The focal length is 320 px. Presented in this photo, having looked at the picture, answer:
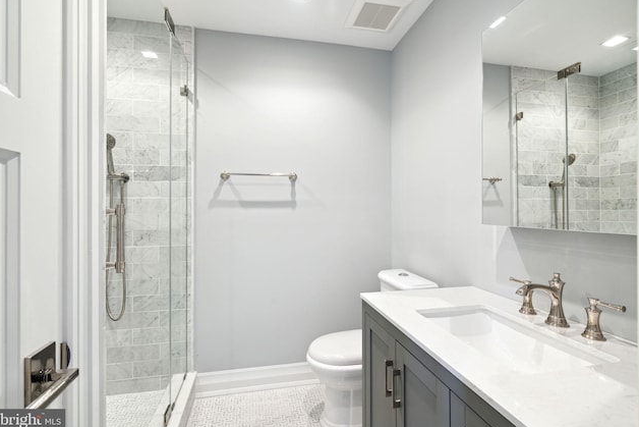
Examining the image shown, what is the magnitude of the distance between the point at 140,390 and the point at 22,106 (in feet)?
4.70

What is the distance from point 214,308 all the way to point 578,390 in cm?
202

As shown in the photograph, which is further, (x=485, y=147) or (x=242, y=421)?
(x=242, y=421)

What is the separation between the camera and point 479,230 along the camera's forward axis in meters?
1.59

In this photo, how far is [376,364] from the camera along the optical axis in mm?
1348

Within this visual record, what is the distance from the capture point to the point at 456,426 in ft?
2.66

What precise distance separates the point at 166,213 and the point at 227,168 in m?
0.59

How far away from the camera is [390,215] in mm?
2535

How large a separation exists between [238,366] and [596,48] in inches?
97.8

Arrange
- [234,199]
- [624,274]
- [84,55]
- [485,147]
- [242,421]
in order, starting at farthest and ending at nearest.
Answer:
[234,199]
[242,421]
[485,147]
[624,274]
[84,55]

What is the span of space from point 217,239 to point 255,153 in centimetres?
67

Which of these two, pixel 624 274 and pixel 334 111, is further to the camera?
pixel 334 111

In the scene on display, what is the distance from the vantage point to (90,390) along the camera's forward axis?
80 cm

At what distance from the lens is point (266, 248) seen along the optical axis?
2319 mm

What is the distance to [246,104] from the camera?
2.29 metres

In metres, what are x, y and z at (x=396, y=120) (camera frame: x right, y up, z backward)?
(0.58, 0.70, -2.45)

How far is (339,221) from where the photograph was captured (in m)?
2.44

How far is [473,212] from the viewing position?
1627 millimetres

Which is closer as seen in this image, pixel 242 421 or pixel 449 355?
pixel 449 355

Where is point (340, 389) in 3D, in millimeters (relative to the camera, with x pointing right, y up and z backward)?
(113, -955, -1747)

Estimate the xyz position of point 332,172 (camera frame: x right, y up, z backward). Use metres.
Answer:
(0.10, 0.31, -2.43)

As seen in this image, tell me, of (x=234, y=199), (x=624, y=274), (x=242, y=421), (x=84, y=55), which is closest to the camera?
(x=84, y=55)

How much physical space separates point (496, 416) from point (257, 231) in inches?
72.6
